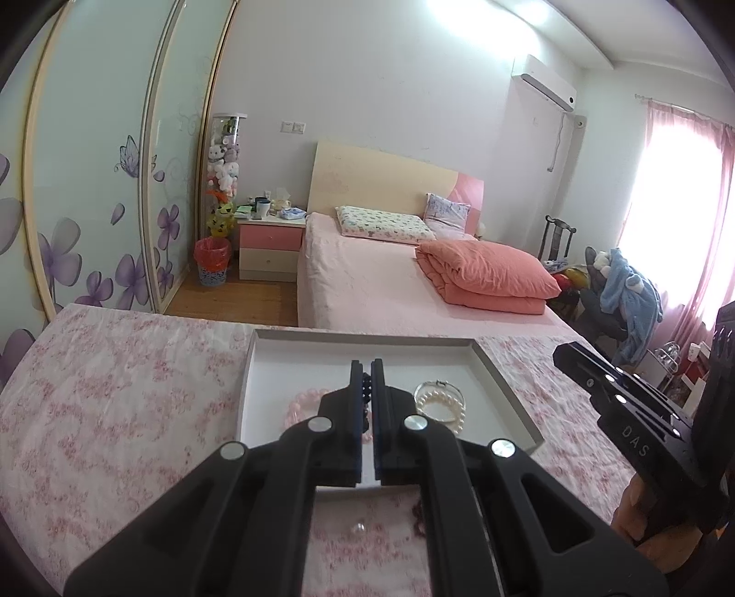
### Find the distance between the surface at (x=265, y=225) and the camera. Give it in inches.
69 in

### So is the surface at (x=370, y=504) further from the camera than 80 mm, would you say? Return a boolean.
true

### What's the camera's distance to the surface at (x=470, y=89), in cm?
183 cm

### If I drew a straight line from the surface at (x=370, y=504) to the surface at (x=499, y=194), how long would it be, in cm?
283 cm

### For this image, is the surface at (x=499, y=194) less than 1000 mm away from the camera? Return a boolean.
false

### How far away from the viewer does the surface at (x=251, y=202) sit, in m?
1.95 m

